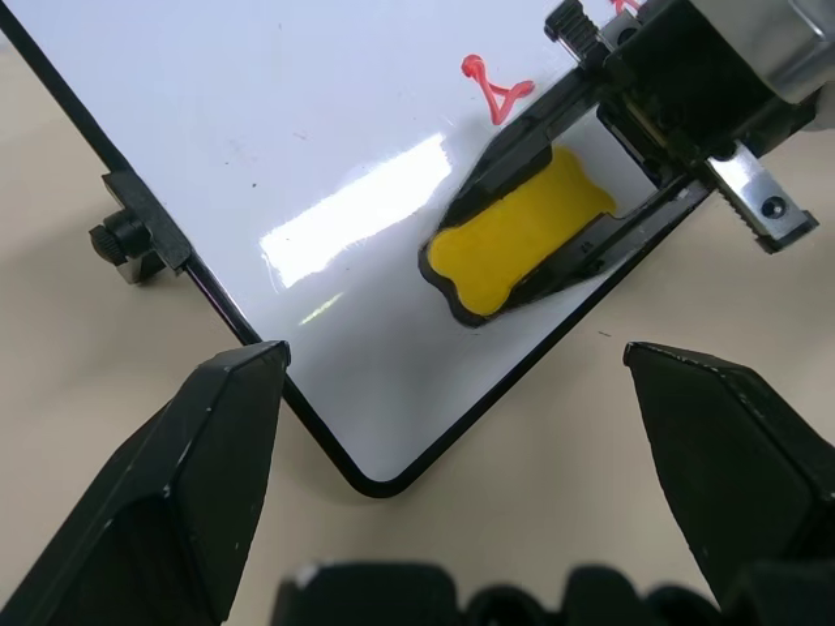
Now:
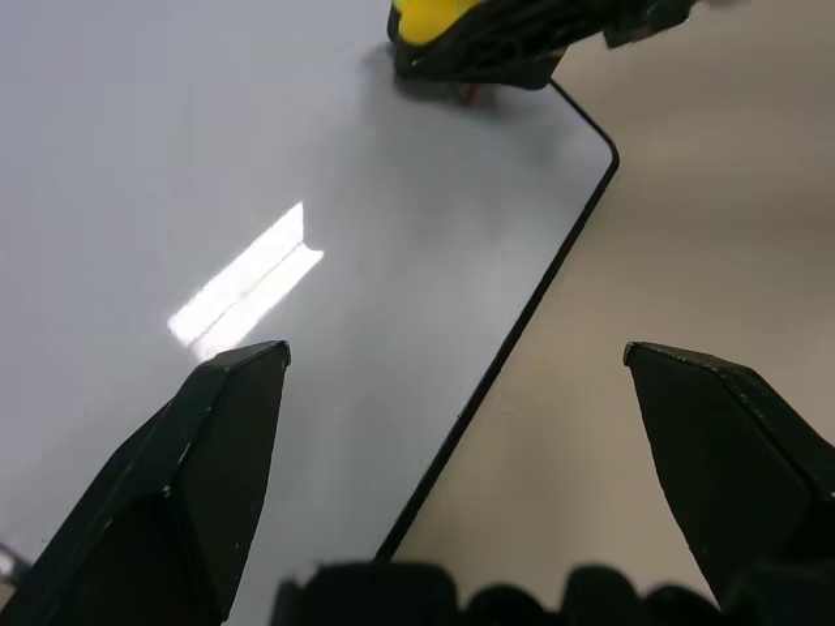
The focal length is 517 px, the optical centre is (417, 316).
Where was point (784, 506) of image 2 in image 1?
on the gripper
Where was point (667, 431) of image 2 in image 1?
on the gripper
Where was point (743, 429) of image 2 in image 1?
on the gripper
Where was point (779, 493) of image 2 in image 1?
on the gripper
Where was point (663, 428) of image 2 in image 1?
on the gripper
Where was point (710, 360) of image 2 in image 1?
on the gripper
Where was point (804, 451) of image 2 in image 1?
on the gripper
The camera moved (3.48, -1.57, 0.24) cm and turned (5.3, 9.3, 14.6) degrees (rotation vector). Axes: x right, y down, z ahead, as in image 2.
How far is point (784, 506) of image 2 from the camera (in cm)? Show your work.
In image 1: it moves with the camera, so can't triangulate
Estimated depth ≈ 6.2 cm
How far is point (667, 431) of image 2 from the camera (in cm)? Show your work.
In image 1: it moves with the camera, so can't triangulate
Estimated depth ≈ 8.9 cm
